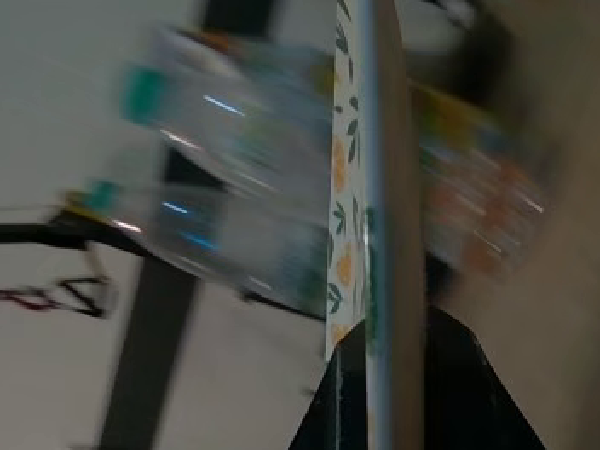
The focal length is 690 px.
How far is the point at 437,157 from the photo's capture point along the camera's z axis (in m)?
0.314

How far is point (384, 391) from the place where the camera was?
2.63 inches

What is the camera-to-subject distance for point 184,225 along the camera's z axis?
534 mm

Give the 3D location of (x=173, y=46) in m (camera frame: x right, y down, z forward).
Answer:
(-0.066, -0.093, 0.365)

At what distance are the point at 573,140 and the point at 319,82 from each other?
120 mm

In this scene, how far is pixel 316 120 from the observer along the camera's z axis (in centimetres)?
32.6

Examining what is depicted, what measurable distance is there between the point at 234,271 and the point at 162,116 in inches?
8.58

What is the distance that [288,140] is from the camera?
32.9cm

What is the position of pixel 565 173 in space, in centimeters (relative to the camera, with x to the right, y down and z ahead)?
(11.7, -2.3, 29.6)

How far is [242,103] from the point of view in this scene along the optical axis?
333 millimetres

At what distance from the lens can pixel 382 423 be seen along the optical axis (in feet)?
0.216

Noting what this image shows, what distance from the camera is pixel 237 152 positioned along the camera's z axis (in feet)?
1.105

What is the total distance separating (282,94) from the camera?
330 mm

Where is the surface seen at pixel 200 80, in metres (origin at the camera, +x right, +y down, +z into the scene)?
(-0.048, -0.070, 0.338)
